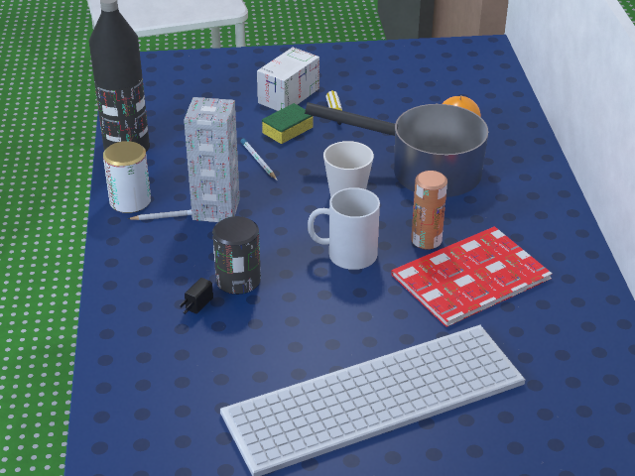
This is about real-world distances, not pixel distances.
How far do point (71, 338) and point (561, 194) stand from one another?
1375mm

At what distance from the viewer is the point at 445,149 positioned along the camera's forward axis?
7.065 feet

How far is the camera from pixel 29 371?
2.755m

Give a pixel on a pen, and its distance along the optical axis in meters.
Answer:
(162, 215), 1.982 meters

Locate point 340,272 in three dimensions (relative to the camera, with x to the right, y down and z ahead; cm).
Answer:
(3.9, 5.7, 187.5)

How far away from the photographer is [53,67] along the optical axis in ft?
12.802

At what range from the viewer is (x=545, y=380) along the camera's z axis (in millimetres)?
1681

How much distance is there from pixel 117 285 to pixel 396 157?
567 mm

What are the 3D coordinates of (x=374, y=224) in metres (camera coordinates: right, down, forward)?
(0.094, -0.022, 1.841)

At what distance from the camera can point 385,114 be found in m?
2.257

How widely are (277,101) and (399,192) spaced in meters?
0.361

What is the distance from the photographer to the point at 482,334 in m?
1.733

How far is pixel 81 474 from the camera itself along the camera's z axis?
1.539 meters

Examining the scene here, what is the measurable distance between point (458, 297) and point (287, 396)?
13.88 inches

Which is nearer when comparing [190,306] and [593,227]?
[190,306]

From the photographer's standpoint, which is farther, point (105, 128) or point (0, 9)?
point (0, 9)

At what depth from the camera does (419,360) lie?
5.541 ft

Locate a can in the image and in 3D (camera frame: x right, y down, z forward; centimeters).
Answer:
(127,177), at (-33.0, -10.6, 194.6)

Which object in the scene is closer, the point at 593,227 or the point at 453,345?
the point at 453,345
